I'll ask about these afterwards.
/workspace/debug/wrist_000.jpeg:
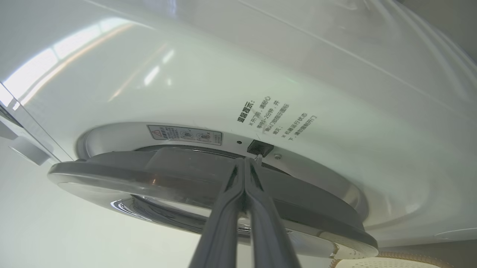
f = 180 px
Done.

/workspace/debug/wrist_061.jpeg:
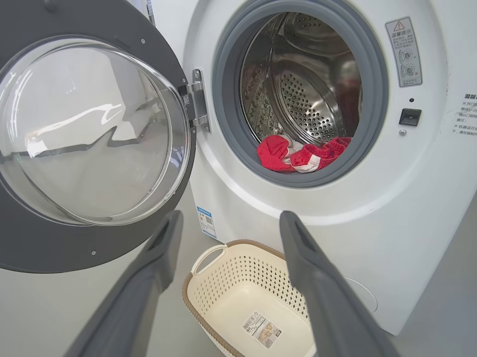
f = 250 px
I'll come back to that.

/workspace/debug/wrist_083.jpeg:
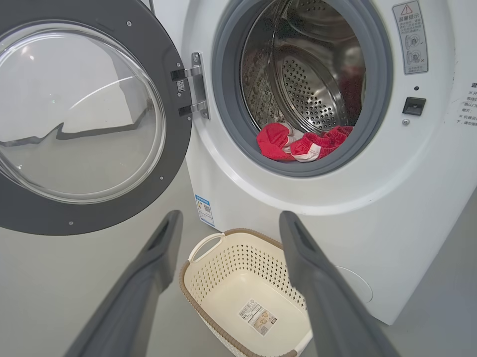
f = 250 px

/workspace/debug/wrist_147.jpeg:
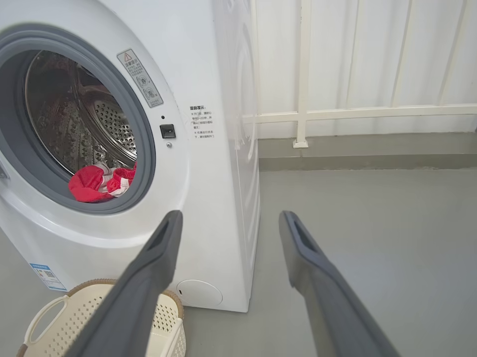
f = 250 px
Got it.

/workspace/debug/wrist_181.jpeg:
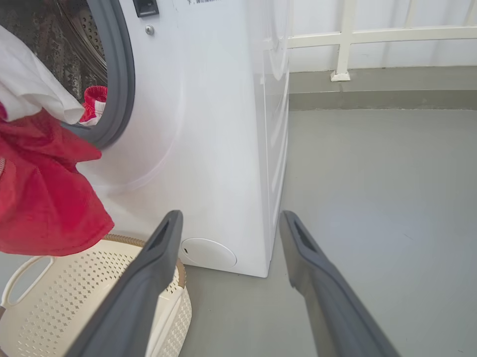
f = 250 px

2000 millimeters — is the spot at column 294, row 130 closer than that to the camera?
Yes
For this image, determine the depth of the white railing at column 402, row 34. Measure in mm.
787
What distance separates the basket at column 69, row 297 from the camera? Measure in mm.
425
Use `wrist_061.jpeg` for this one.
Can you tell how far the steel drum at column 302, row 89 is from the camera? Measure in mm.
710
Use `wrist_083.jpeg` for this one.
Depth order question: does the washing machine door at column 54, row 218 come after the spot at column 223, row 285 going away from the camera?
No
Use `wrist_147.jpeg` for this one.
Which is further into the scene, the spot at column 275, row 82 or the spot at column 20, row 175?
spot at column 275, row 82
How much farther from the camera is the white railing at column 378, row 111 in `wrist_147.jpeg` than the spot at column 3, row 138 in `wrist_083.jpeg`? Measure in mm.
704
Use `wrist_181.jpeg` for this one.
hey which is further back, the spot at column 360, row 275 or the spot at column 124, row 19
spot at column 360, row 275
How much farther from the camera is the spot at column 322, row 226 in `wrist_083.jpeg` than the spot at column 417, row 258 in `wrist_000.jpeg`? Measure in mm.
190
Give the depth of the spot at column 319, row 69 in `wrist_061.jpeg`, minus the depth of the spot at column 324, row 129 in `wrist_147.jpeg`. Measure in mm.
-492
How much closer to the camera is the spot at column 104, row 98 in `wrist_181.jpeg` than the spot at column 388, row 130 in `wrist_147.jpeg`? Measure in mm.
814
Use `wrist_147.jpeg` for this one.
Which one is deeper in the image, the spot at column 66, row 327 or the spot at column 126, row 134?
spot at column 126, row 134
